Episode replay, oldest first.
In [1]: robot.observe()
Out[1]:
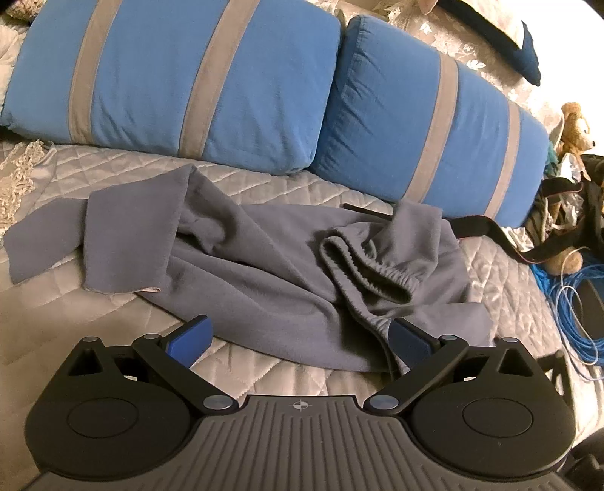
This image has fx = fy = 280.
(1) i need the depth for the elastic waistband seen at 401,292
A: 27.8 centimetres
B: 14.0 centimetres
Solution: A
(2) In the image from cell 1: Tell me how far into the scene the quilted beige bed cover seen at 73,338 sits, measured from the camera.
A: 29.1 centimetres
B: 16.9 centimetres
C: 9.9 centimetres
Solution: B
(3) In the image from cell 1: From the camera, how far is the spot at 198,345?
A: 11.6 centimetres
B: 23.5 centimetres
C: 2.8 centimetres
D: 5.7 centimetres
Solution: A
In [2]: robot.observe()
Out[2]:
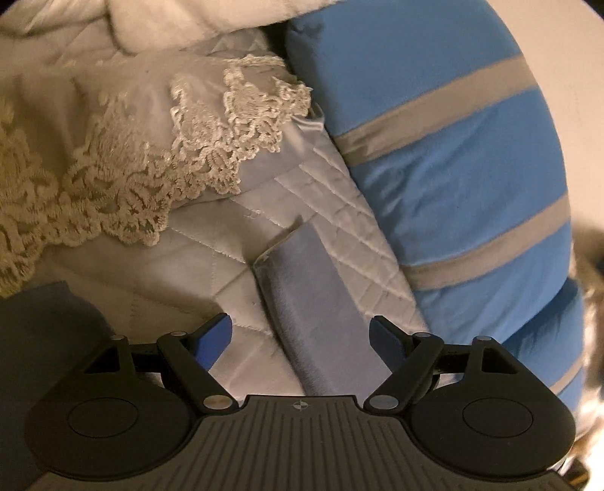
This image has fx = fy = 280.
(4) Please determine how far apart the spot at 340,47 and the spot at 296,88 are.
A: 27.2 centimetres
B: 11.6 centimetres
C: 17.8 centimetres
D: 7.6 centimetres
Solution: D
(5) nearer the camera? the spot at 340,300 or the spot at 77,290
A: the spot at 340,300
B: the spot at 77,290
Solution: B
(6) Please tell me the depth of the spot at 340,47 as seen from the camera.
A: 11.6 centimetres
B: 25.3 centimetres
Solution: B
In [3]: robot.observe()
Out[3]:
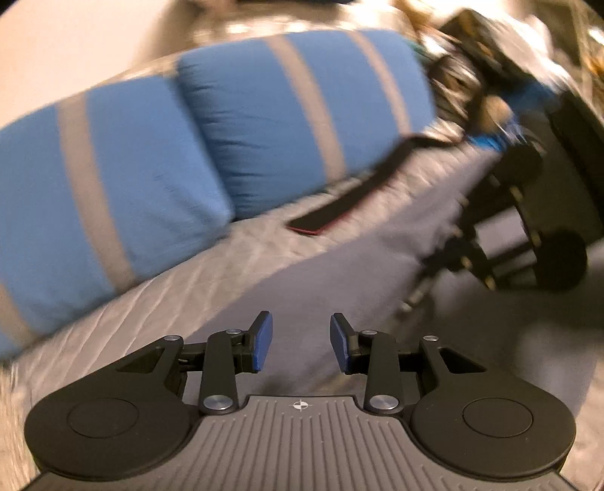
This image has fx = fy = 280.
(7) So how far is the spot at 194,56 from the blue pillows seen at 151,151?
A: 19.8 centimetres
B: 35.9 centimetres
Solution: A
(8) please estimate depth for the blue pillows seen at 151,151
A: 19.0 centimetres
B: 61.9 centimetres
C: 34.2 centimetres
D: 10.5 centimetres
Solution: C
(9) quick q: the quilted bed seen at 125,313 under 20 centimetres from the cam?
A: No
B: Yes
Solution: A
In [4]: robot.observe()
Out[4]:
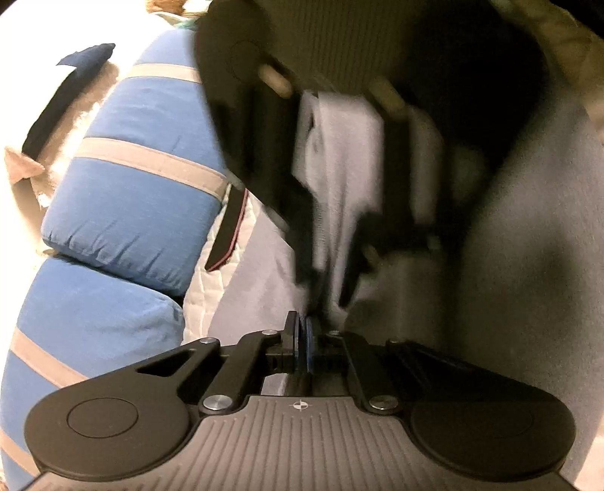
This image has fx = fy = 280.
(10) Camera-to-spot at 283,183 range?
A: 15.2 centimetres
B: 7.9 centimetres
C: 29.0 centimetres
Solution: B
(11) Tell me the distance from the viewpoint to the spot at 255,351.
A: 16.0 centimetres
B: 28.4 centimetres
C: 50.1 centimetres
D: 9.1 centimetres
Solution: D
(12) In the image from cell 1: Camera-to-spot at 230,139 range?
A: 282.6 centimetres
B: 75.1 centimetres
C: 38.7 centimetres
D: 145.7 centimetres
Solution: C
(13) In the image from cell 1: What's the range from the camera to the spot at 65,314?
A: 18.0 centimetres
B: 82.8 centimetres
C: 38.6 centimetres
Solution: A
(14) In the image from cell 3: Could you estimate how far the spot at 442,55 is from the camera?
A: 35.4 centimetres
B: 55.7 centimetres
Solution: B
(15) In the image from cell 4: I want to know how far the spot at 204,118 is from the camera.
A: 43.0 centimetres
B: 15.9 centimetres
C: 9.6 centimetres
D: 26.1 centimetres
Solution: A
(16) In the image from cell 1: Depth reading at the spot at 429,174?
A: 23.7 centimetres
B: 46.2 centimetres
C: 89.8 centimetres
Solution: B
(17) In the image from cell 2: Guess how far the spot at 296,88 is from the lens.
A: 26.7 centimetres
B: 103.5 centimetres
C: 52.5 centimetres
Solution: A
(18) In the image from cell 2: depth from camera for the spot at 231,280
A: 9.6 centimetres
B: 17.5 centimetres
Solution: B
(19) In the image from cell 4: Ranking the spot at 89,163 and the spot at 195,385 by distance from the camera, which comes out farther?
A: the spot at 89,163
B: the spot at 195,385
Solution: A
